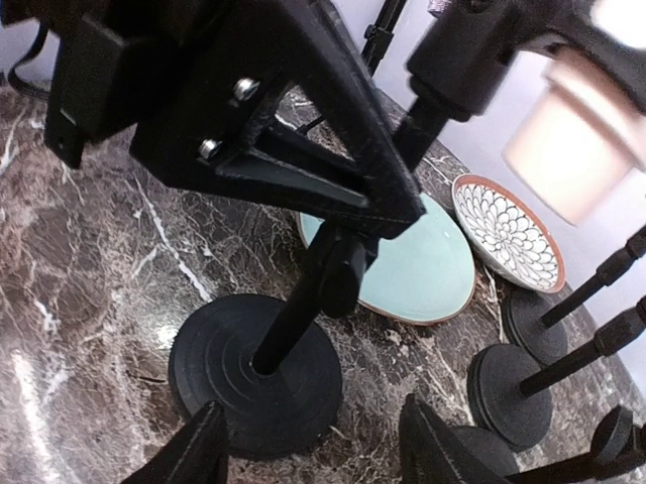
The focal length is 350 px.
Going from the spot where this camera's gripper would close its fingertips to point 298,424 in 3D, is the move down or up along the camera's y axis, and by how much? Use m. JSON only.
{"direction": "down", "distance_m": 0.057}

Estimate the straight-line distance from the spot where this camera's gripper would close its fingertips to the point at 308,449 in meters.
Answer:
0.128

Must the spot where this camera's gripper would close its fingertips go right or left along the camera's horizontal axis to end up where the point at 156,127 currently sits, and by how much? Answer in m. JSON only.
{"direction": "left", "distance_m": 0.043}

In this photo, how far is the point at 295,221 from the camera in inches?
12.83

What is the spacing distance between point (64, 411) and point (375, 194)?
211 millimetres

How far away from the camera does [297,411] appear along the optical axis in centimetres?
19.2

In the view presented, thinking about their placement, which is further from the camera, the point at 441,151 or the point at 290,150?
the point at 441,151

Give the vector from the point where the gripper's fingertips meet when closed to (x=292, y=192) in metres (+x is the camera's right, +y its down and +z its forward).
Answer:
(-0.007, -0.067, 0.008)

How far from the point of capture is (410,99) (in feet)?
2.167

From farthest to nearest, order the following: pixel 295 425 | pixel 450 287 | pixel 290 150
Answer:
pixel 450 287
pixel 295 425
pixel 290 150

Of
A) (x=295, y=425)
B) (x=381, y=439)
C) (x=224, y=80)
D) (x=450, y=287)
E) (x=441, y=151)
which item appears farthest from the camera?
(x=441, y=151)

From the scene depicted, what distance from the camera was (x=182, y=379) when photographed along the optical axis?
0.600 ft

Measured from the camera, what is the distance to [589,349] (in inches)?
7.79

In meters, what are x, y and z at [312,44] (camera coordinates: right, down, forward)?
(0.000, -0.043, 0.067)

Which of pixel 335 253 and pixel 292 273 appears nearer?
pixel 335 253

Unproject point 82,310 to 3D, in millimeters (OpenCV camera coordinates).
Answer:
(-159, 46, 199)

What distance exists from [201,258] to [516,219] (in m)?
0.451

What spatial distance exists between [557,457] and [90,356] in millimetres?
412

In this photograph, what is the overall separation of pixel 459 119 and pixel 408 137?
0.016 meters

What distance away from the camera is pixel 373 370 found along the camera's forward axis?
0.249 m

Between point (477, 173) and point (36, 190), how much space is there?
652 mm

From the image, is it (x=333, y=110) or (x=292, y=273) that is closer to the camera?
(x=333, y=110)

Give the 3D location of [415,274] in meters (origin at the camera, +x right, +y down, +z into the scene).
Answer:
(0.097, 0.031, 0.320)

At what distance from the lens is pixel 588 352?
0.198 metres

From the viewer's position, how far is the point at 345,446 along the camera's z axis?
20.3 cm

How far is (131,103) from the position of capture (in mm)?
70
